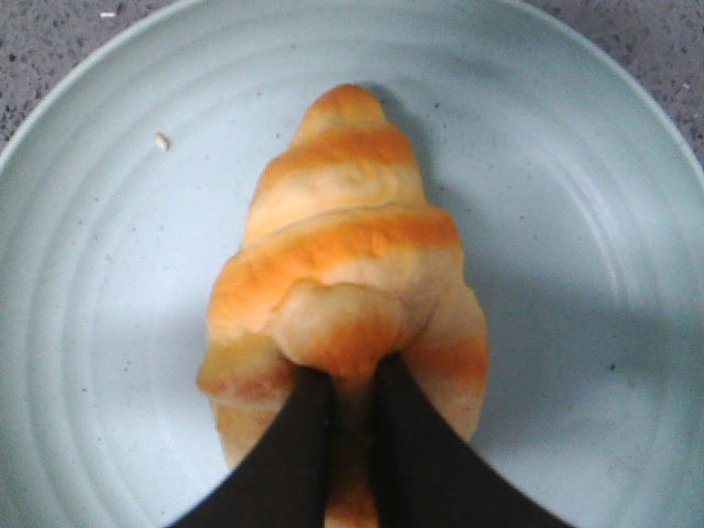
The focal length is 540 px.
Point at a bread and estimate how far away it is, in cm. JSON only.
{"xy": [343, 277], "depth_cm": 11.3}
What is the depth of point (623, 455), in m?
0.161
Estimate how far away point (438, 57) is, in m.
0.156
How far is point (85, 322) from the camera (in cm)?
15.2
